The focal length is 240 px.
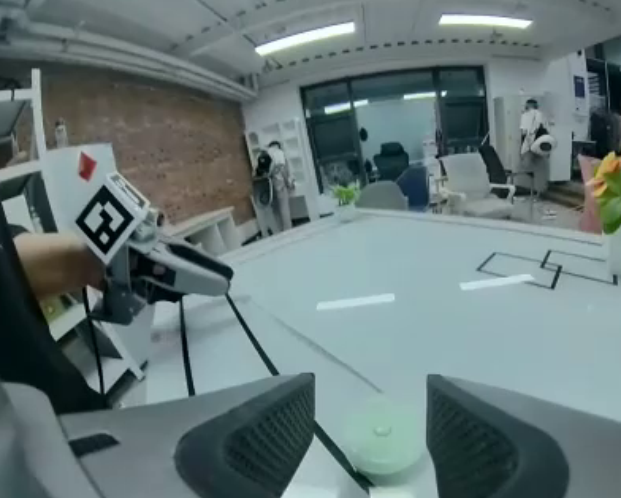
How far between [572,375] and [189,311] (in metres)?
0.46

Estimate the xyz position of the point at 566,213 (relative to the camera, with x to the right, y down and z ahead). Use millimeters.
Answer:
(3469, -564, 2122)

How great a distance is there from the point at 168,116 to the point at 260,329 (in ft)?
11.84

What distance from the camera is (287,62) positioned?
377.2cm

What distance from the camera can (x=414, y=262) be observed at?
329 mm

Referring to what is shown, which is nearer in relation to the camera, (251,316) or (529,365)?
(529,365)

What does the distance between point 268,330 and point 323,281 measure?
11.4 centimetres

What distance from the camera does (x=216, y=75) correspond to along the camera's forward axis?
10.031 feet

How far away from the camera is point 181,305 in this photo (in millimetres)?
399

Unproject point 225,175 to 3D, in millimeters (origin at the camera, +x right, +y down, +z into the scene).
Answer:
(-1420, -1203, 3936)

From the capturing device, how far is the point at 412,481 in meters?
0.09

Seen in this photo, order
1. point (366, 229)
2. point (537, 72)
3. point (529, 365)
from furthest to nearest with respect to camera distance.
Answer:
1. point (537, 72)
2. point (366, 229)
3. point (529, 365)

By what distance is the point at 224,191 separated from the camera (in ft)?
12.64

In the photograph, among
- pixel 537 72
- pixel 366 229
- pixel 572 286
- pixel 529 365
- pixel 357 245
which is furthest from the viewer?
pixel 537 72

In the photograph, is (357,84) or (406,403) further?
(357,84)

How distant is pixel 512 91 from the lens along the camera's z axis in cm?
293.5

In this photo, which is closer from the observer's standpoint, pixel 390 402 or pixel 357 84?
pixel 390 402

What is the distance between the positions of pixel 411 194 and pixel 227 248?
2.26m

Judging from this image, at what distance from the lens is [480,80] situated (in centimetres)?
326.8

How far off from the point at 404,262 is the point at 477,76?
17.352 ft

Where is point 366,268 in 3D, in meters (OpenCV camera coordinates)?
(0.084, 0.030, 0.353)

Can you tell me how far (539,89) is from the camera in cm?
271.2

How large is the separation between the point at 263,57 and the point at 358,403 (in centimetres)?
468.9
